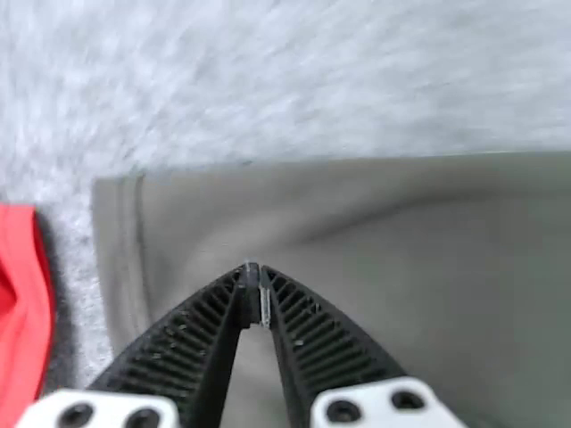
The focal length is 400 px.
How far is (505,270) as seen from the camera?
203mm

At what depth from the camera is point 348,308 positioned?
200mm

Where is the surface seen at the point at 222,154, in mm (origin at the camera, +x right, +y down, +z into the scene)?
(-25, -26, 195)

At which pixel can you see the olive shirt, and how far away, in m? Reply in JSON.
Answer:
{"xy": [383, 259], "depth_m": 0.204}

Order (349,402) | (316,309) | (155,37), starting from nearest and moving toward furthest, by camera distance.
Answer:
1. (349,402)
2. (316,309)
3. (155,37)

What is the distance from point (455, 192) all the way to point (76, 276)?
18.8 cm

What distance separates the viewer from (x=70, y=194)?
19.5 centimetres

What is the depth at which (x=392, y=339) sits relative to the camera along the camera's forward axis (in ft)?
0.650

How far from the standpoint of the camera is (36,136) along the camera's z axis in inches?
7.67

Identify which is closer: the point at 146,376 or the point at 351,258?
the point at 146,376

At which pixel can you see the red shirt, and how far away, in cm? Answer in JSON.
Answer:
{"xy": [19, 302], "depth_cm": 18.6}

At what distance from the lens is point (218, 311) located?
0.109 metres

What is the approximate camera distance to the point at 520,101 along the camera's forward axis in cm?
20.4

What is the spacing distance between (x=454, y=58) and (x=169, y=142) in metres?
0.146

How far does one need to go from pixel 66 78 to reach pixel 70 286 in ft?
0.324

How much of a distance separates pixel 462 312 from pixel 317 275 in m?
0.075

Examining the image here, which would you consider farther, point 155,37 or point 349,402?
point 155,37

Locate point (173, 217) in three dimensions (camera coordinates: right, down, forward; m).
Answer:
(-0.049, 0.004, 0.196)

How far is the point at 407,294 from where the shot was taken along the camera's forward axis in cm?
20.4
